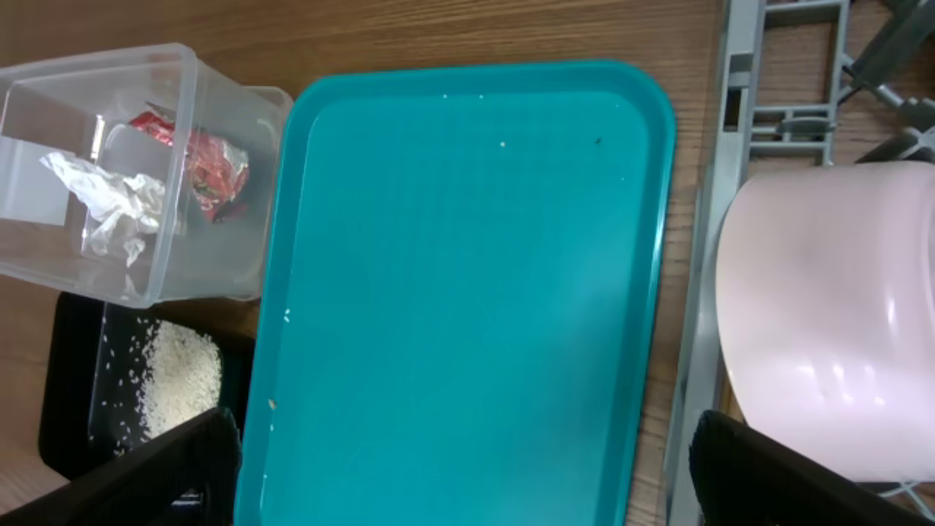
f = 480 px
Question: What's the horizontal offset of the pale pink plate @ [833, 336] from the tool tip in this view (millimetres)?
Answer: 107 millimetres to the right

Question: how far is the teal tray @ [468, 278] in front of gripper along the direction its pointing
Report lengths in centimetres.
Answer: About 22.4 centimetres

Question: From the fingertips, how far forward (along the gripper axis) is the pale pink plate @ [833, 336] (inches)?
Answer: About 1.7 inches

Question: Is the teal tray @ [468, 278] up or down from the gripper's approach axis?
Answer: Down

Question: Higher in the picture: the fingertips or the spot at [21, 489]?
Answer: The fingertips

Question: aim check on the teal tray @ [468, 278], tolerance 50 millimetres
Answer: No

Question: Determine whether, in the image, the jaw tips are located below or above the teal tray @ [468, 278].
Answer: Below

